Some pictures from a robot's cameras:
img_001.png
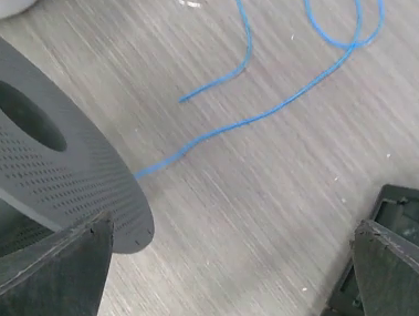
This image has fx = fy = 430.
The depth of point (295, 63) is 44.0cm.
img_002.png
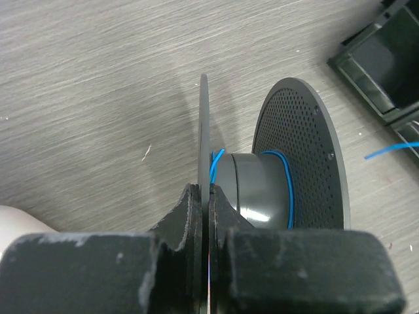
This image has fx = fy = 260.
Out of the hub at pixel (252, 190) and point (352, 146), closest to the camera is the hub at pixel (252, 190).
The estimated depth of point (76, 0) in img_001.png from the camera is 46.8cm.
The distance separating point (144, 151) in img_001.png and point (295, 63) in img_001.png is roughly 17.6cm.
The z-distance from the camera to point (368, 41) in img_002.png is 37.5cm.
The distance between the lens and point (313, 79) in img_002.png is 36.8cm.
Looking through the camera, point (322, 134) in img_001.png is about 42.1cm away.
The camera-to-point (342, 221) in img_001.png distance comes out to 40.1cm.
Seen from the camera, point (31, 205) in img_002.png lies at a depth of 32.0cm.
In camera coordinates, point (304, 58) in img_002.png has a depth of 36.6cm.
